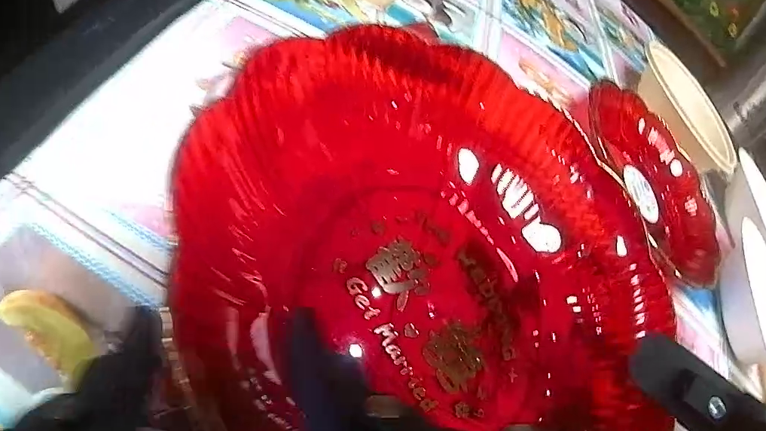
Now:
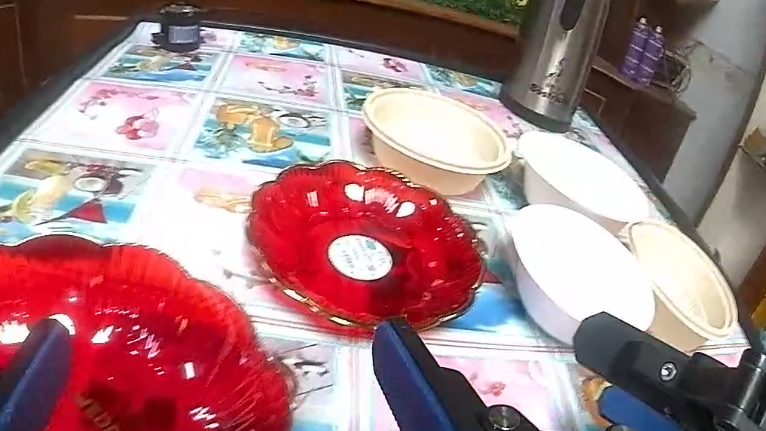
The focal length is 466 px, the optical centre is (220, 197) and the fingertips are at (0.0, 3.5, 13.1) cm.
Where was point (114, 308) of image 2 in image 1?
[519, 150]
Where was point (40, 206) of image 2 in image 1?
[368, 4]
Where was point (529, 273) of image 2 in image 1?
[748, 283]
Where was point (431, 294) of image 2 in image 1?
[699, 264]
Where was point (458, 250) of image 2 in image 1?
[707, 231]
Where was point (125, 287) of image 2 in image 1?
[538, 133]
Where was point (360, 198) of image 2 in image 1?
[646, 138]
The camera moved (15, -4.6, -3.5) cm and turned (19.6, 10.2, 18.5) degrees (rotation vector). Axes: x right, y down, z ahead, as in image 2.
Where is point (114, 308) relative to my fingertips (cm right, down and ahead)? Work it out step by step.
In image 1: (519, 150)
Lens distortion: too large to triangulate
Depth by eye: about 23.2 cm
Right of the camera: about -5.5 cm
Down from the camera: about 5.7 cm
Offset = (right, down, depth) - fingertips = (-5.5, 5.7, 23.2) - (0.0, 3.5, 13.1) = (-5.5, 2.2, 10.1) cm
If I closed now, would that point be between the fingertips? no
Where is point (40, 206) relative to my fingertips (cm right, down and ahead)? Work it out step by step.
In image 1: (368, 4)
Lens distortion: too large to triangulate
Depth by eye: about 33.2 cm
Right of the camera: about -13.6 cm
Down from the camera: about 0.6 cm
Offset = (right, down, depth) - fingertips = (-13.6, 0.6, 33.2) - (0.0, 3.5, 13.1) = (-13.6, -2.9, 20.1) cm
If I closed now, would that point be between the fingertips? no
